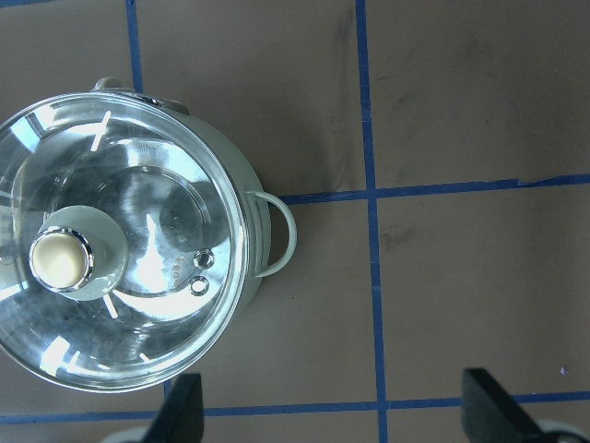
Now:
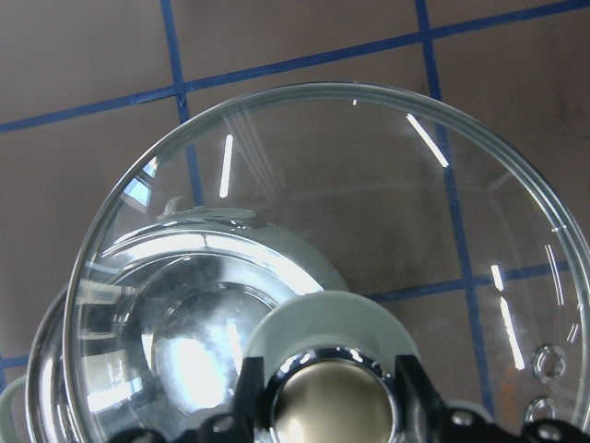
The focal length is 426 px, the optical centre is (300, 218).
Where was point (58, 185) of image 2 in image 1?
[12, 68]
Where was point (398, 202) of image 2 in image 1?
[318, 116]
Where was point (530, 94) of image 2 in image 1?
[446, 28]
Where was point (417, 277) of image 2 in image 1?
[326, 184]
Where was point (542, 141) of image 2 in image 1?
[451, 73]
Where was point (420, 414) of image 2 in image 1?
on the gripper
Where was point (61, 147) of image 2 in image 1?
[16, 32]
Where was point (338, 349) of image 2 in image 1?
moved
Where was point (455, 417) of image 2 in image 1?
on the gripper
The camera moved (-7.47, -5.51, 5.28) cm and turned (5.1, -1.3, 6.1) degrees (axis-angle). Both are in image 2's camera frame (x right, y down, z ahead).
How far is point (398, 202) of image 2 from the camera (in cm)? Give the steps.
Match in image 1: (318, 116)
Lens distortion: small
With the camera's turn undone = (318, 116) rotated by (-5.1, 1.3, -6.1) degrees = (319, 153)
Shift in x = 319 - 398 = -79 px
Pixels from centre = 319 - 300 = 19 px
Depth = (focal length * move right - pixels from centre * move ahead) / shift = (426 * (-7.47) - 19 * 5.28) / (-79) = (-3182.22 - 100.32) / (-79) = -3282.54 / (-79) = 41.6 cm
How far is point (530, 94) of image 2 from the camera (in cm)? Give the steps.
Match in image 1: (446, 28)
Lens distortion: small
With the camera's turn undone = (446, 28) rotated by (-5.1, 1.3, -6.1) degrees = (433, 56)
Shift in x = 433 - 530 = -97 px
Pixels from centre = 433 - 300 = 133 px
Depth = (focal length * move right - pixels from centre * move ahead) / shift = (426 * (-7.47) - 133 * 5.28) / (-97) = (-3182.22 - 702.24) / (-97) = -3884.46 / (-97) = 40.0 cm
